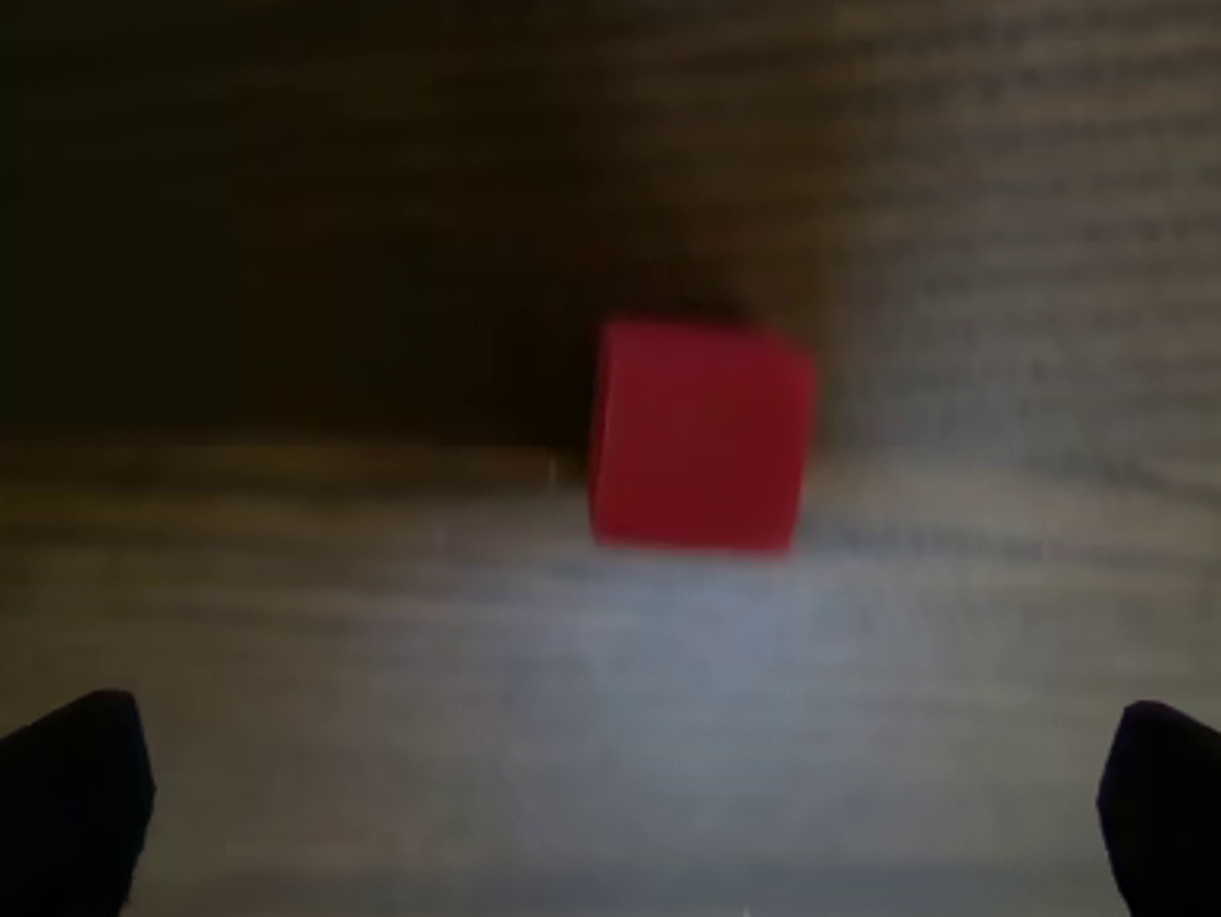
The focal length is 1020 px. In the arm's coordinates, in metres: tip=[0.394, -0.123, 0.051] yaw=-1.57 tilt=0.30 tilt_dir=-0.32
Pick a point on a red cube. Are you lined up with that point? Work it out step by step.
Red cube: pixel (701, 434)
Going straight down, the gripper lands at: (585, 544)
Gap right in the picture ≈ 0.012 m
Gap up in the picture ≈ 0.024 m
Picture right, in the arm's axes = (cos(yaw), sin(yaw)) = (cos(-1.57), sin(-1.57)) = (0.001, -1.000)
Picture up, in the arm's axes = (-sin(yaw), cos(yaw)) = (1.000, 0.001)
Move = gap right × picture right + gap up × picture up = 0.012 × (0.001, -1.000) + 0.024 × (1.000, 0.001) = (0.024, -0.012) m
Target = tip + move = (0.394, -0.123) + (0.024, -0.012) = (0.418, -0.135) m
Distance to move = √(0.024² + (-0.012)²) = 0.027 m
Lined up (within 0.02 m)? 0.027 ≥ 0.02, so no
